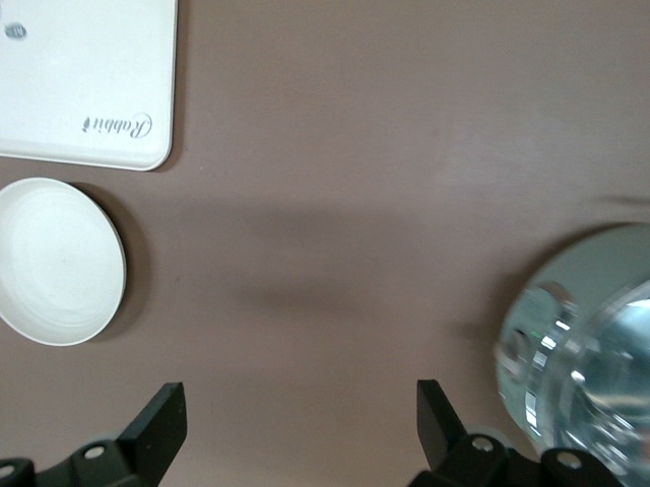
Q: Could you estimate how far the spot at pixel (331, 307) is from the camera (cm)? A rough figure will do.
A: Somewhere near 42 cm.
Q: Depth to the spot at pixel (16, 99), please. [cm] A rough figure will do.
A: Depth: 44 cm.
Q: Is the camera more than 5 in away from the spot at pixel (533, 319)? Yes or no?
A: yes
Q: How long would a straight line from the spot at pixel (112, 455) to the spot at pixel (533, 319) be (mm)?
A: Around 301 mm.
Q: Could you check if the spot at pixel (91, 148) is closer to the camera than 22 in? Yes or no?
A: yes
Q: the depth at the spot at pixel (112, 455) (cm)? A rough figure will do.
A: 10 cm from the camera.
